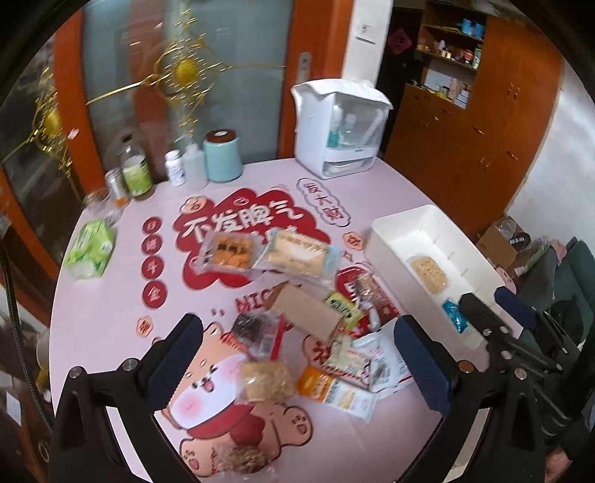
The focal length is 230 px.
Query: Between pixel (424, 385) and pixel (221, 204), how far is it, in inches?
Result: 22.7 inches
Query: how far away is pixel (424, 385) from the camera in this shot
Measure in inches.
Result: 2.8 inches
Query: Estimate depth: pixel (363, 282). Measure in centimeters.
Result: 41.4 centimeters
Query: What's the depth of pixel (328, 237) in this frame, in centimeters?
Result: 52.6 centimeters
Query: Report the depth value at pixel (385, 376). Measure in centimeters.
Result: 29.0 centimeters
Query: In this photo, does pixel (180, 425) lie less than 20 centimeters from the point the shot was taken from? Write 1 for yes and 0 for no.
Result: 0
